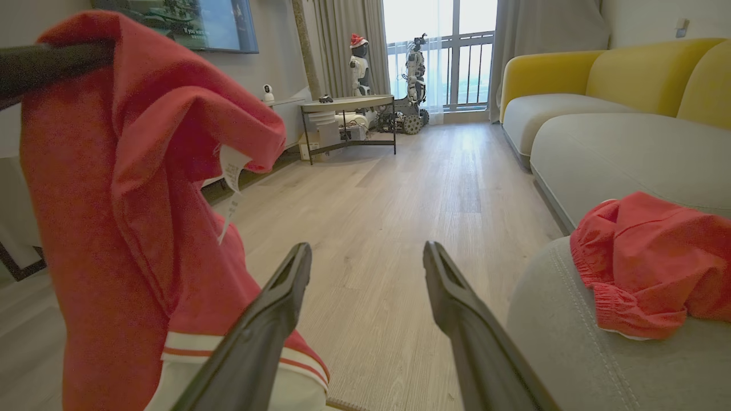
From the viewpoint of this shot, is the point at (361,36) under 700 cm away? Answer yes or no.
Yes

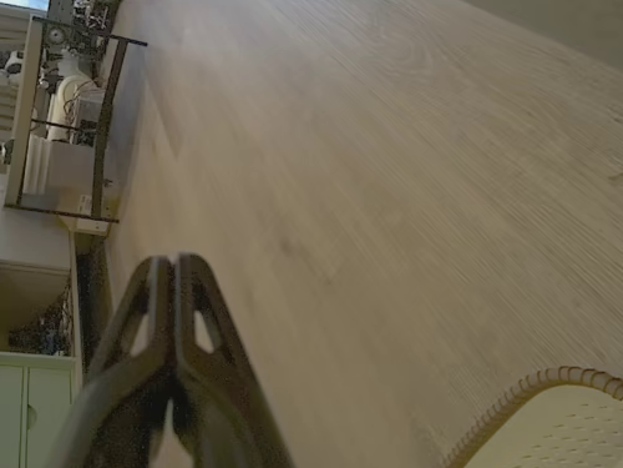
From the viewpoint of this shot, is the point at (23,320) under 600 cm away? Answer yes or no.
Yes

